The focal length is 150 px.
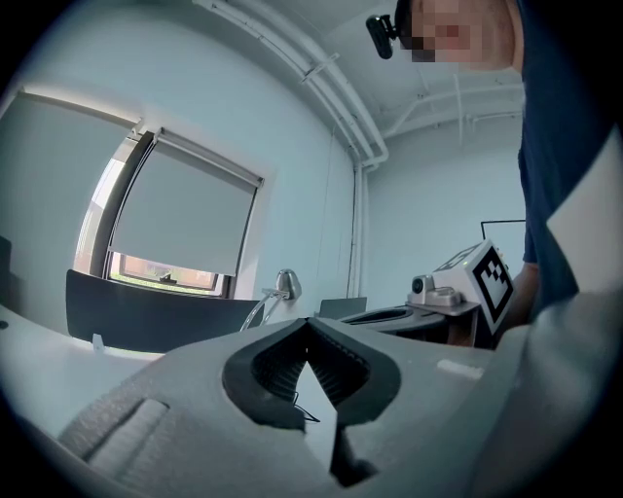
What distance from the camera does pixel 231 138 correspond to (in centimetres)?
68.1

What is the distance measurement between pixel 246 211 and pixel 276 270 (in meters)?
0.45

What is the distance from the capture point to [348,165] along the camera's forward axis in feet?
5.65

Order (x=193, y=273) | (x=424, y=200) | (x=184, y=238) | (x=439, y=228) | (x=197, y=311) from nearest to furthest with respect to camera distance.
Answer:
1. (x=197, y=311)
2. (x=184, y=238)
3. (x=193, y=273)
4. (x=439, y=228)
5. (x=424, y=200)

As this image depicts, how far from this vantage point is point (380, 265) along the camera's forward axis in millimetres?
1576

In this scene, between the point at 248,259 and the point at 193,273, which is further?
the point at 193,273

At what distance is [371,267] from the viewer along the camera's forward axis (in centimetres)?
162.5

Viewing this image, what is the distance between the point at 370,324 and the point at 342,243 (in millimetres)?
1361

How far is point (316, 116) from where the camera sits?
130.1 cm

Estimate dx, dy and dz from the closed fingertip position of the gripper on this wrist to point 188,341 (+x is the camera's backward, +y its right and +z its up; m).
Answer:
(-0.298, -0.478, -0.312)

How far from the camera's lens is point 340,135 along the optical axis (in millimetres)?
1555

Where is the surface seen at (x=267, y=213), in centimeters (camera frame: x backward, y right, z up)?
(-82.0, -25.3, 19.5)

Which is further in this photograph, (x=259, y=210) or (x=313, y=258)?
(x=313, y=258)

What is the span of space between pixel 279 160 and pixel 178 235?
2.588 feet

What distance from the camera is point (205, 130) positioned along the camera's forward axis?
1.882 ft

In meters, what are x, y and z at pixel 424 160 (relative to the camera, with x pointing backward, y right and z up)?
(-1.470, 1.486, 1.128)

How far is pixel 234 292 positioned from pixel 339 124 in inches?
75.34

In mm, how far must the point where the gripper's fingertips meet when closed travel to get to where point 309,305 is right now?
1003

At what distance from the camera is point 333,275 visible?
1291 millimetres

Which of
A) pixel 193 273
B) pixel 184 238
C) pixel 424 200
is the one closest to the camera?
pixel 184 238

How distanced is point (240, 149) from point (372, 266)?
64.90 inches

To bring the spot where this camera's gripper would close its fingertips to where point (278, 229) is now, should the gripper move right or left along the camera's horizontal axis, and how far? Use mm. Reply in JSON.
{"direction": "left", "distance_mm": 202}

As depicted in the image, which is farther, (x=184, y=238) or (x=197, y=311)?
(x=184, y=238)

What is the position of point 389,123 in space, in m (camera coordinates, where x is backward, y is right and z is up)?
(-1.556, 1.112, 1.755)

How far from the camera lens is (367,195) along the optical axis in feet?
6.01

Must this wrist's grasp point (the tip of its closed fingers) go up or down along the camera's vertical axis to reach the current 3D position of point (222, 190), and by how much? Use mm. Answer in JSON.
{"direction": "up", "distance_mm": 406}

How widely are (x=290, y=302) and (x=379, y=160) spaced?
214.7 cm
